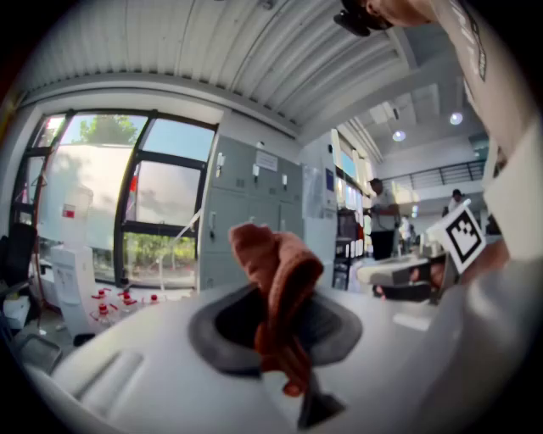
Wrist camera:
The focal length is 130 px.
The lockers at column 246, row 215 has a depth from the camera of thirty-eight inches.
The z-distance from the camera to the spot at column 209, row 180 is thirty-two inches.
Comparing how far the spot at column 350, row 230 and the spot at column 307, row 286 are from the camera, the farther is the spot at column 350, row 230.
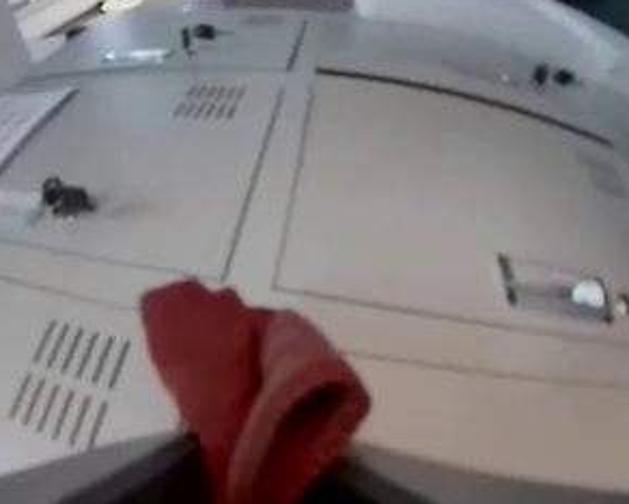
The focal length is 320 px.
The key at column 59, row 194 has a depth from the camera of seven inches.
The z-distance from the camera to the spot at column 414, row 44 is nineteen inches.
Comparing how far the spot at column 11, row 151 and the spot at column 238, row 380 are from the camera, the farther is the spot at column 11, row 151.
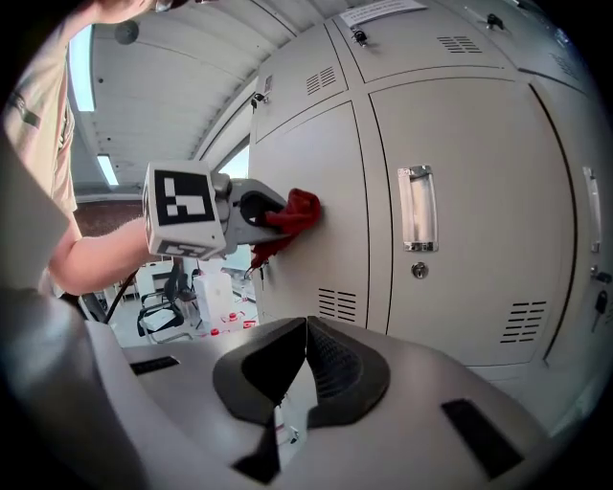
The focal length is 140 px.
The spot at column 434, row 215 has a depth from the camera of five inches.
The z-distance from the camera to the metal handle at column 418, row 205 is six inches.
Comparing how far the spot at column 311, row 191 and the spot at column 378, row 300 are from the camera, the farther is the spot at column 311, row 191.
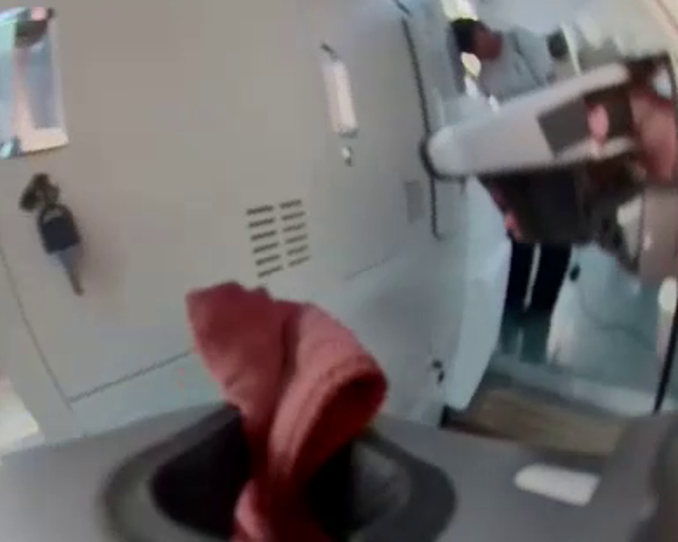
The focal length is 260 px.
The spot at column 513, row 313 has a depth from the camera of sixty-five inches.
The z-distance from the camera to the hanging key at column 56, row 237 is four inches.
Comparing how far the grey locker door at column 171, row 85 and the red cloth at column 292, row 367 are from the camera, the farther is the grey locker door.
